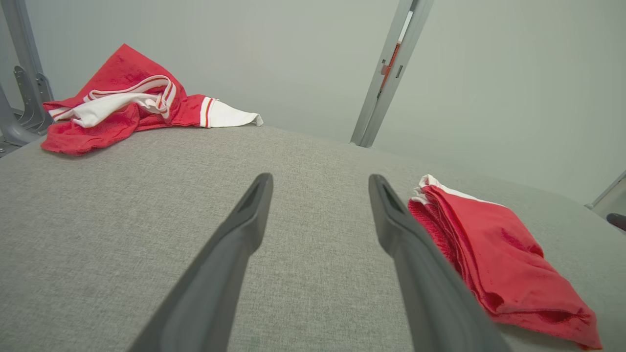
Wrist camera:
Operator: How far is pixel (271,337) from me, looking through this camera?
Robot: 16.3 cm
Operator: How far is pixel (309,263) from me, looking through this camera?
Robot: 21.3 cm
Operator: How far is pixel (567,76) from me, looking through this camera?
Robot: 65.0 cm
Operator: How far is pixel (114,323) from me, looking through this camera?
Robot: 14.7 cm
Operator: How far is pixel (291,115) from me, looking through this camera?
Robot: 73.1 cm
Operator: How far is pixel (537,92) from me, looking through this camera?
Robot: 67.7 cm
